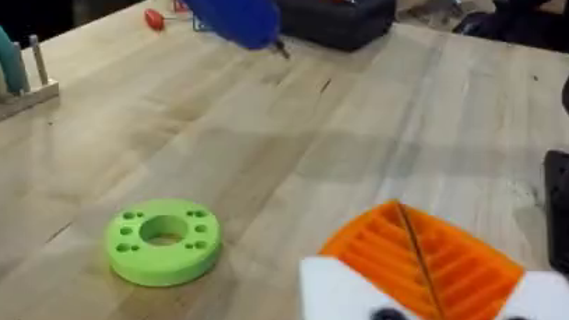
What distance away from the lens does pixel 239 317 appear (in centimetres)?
35.2

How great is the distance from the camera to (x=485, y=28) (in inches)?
56.79

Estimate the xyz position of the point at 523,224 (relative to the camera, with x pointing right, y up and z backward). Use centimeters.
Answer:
(22.0, -5.9, -46.8)

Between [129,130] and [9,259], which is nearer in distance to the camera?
[9,259]

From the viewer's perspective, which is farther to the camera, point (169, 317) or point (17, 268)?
point (17, 268)

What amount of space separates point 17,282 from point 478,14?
1393 mm

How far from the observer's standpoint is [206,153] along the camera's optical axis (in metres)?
0.533

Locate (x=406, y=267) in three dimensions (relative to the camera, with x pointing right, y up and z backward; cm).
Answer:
(3.3, -2.9, -13.5)

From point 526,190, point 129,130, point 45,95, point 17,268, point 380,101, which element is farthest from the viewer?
point 380,101

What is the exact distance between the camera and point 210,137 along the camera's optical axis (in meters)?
0.562

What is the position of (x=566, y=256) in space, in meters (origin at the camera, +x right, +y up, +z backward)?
(0.230, -0.079, -0.413)

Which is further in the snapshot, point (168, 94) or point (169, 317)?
point (168, 94)

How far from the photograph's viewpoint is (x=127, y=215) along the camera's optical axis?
41.3cm

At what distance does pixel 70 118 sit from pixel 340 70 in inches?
14.74

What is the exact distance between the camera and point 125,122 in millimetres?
577

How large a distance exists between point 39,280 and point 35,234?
56 mm

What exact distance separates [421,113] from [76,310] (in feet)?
1.522

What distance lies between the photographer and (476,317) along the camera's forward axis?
0.393 feet

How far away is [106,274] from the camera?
0.378 m

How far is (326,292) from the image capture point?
119 mm

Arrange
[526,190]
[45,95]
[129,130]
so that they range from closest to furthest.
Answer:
1. [526,190]
2. [129,130]
3. [45,95]

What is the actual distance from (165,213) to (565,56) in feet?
2.501

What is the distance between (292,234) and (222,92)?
284 millimetres
